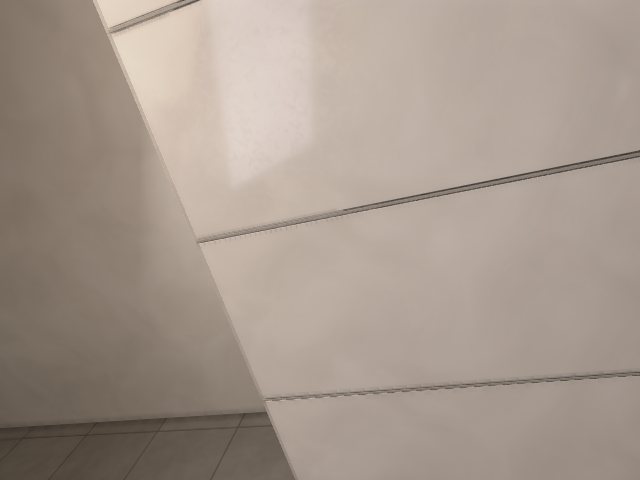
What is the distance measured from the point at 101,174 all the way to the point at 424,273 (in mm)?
1592

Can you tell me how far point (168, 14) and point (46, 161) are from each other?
1.40 m

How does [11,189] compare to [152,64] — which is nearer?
[152,64]

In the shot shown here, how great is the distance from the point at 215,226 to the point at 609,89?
102.3 centimetres

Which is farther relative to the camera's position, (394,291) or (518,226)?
(394,291)

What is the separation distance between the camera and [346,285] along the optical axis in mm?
1441

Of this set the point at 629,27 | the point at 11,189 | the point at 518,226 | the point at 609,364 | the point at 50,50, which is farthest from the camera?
the point at 11,189

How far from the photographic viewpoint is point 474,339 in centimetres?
141.5

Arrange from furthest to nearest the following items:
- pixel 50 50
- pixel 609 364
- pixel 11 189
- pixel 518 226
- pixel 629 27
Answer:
pixel 11 189 > pixel 50 50 > pixel 609 364 > pixel 518 226 > pixel 629 27

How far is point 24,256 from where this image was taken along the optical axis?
260.8 centimetres

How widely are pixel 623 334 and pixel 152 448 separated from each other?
2292 mm

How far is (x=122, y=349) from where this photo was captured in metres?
2.72

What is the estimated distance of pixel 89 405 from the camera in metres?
2.99

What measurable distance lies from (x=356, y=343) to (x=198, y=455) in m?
1.43

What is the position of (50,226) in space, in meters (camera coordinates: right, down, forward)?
(-1.302, -0.065, 2.481)

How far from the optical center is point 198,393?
2.73 metres

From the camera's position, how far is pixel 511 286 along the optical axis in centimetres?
132.1

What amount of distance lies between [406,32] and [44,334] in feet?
8.52

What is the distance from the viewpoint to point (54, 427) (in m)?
3.13

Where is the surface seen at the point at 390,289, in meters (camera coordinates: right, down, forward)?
(0.194, 0.136, 1.412)

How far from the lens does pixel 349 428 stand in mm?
1671

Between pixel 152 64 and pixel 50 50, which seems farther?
pixel 50 50

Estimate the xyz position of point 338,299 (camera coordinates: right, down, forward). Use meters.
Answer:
(0.053, 0.170, 1.468)
